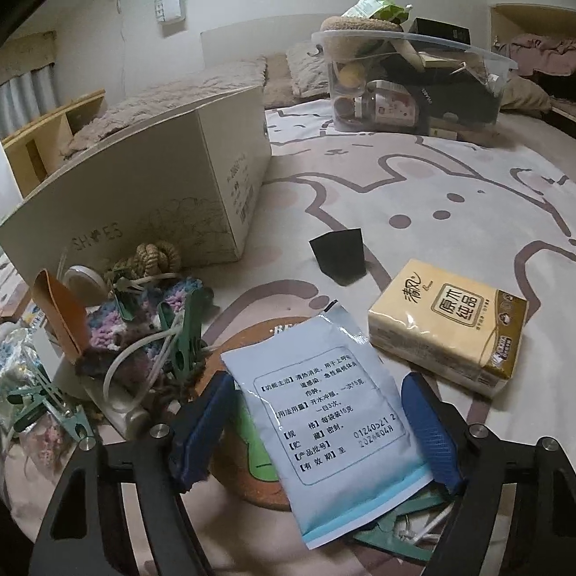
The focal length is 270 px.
Judging by eye, the tissue pack is 111 mm from the camera.
The span of the black card from edge to edge is 31 mm.
The image puts the black card at a depth of 170 mm.
The range from the camera to the pale blue medicine sachet is 97 mm.
The scene depth at the round cork coaster is 92 mm.
